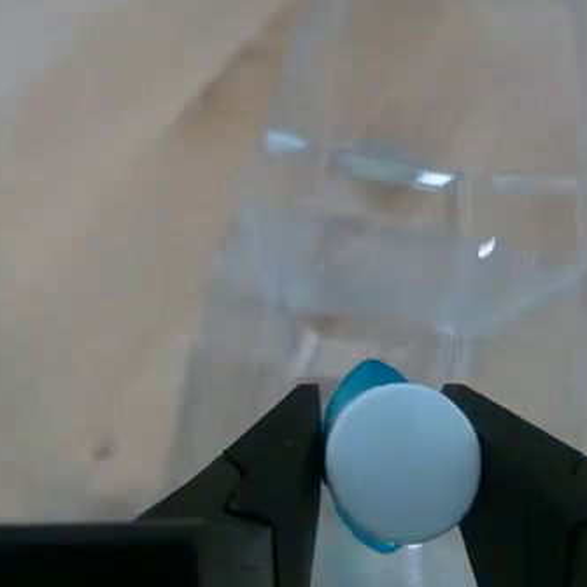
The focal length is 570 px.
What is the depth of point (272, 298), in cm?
17.6
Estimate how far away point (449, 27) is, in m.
0.193
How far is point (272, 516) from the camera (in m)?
0.061
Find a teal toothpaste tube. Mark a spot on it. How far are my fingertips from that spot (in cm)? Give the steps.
Where the fingertips would meet: pixel (381, 404), depth ≈ 11.0 cm
Teal toothpaste tube: pixel (396, 461), depth ≈ 7.7 cm
Forward = object depth - fingertip depth = 7.7 - 11.0 = -3.3 cm
Right of the fingertips ≈ -0.1 cm
Down from the fingertips ≈ 0.2 cm
Total distance = √(forward² + right² + down²) = √((-3.3)² + (-0.1)² + 0.2²) = 3.3 cm
